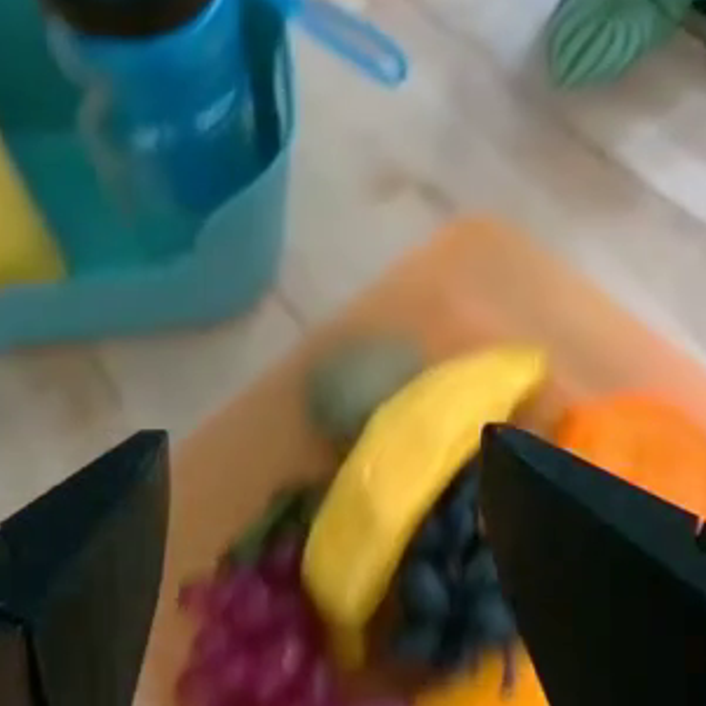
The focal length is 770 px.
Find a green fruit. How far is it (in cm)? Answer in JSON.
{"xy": [357, 376], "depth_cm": 32.3}
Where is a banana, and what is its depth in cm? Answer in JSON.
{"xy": [421, 437], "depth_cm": 29.4}
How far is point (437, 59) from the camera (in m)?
0.503
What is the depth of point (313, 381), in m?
0.329
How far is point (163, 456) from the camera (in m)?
0.097
